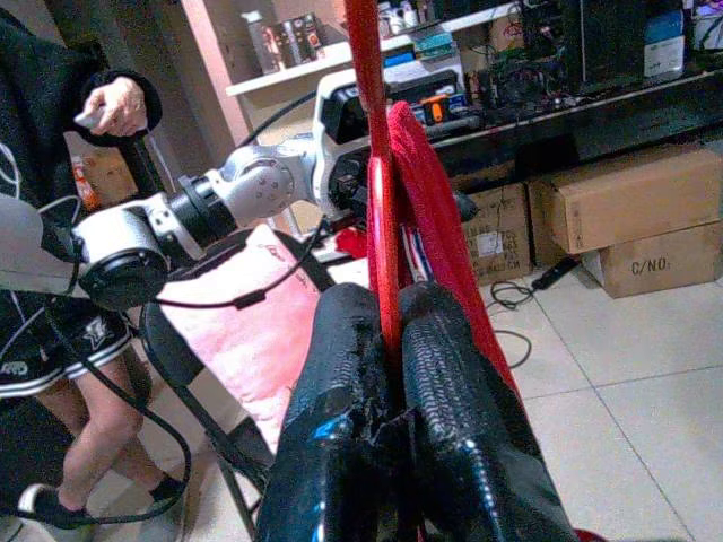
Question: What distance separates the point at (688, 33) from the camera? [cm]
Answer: around 139.2 cm

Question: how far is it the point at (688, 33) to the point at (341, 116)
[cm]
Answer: around 158.9 cm

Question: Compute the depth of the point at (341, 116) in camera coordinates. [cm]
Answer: around 32.3 cm

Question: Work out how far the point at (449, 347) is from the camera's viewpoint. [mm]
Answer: around 69 mm

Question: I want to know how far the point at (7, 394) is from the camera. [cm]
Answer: around 97.0 cm

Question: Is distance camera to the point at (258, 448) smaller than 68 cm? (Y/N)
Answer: N

